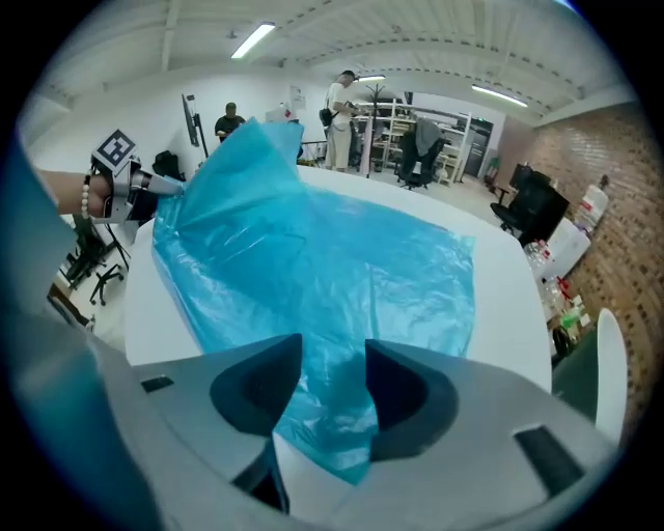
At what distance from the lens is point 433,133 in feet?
4.207

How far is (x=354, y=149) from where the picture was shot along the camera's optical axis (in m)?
3.101

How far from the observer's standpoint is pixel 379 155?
12.674ft

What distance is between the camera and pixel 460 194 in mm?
2730

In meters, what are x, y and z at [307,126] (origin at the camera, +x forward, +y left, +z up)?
(3.331, 0.681, 3.679)

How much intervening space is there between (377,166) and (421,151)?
8.021ft

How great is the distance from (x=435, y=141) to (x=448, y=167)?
2530 millimetres

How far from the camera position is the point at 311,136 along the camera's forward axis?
3.586m

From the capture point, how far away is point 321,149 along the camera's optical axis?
430.5cm

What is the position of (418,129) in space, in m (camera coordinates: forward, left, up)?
(1.324, -0.986, 1.552)

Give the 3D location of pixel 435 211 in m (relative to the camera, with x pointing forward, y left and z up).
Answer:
(0.297, -0.224, 0.115)

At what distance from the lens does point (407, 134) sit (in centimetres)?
146.2

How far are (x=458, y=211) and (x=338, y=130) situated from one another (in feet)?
7.614

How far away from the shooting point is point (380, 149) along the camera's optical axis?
3.796m

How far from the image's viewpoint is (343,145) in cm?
193.5
